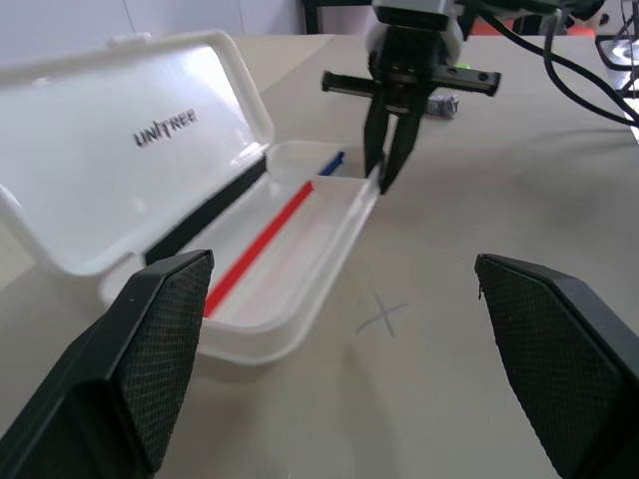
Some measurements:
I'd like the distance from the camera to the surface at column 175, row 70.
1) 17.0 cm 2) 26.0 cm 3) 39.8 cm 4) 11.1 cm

2) 26.0 cm

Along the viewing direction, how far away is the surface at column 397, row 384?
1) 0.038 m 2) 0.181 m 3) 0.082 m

2) 0.181 m

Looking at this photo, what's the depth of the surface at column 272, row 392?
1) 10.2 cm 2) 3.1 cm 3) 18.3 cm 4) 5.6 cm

3) 18.3 cm

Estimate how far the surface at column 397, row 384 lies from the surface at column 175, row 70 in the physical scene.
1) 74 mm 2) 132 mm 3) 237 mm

3) 237 mm

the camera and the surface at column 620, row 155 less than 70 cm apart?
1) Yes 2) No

1) Yes

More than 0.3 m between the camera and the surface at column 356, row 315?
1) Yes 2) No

2) No

